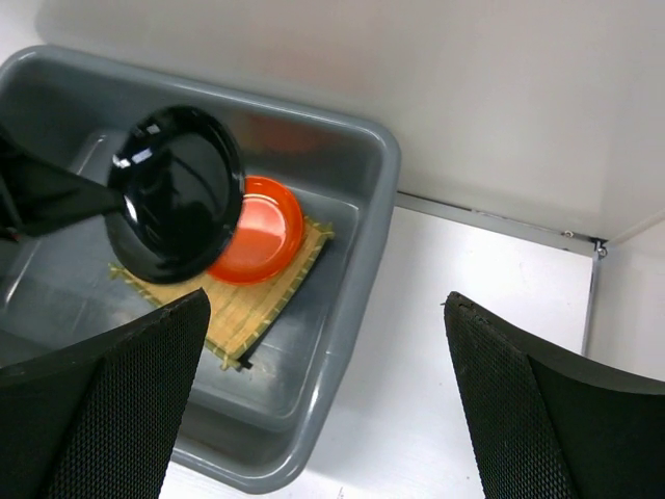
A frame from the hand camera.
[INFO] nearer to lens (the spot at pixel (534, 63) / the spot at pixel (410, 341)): spot at pixel (534, 63)
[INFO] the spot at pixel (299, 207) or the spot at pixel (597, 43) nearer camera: spot at pixel (597, 43)
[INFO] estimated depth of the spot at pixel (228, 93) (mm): 462
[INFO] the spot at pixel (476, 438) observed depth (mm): 112
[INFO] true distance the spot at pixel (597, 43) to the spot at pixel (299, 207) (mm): 383
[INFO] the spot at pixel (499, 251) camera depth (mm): 544
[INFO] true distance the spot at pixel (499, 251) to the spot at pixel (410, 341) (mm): 171
